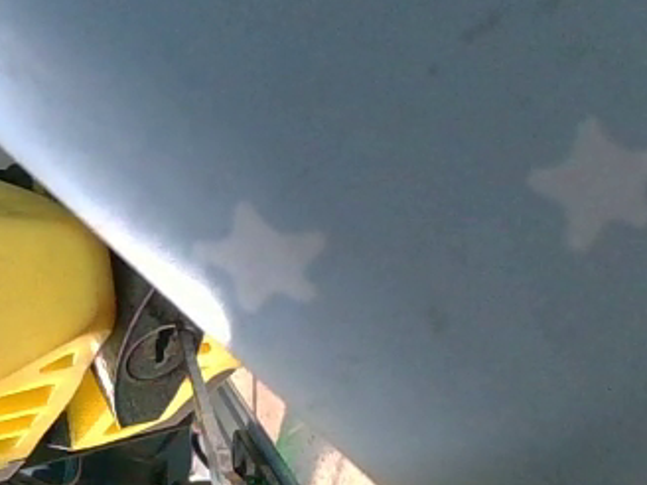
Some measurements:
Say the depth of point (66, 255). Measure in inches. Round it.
4 in
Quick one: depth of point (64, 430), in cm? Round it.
15 cm
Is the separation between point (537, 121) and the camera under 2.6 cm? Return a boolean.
false
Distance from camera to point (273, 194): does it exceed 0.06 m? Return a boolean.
false
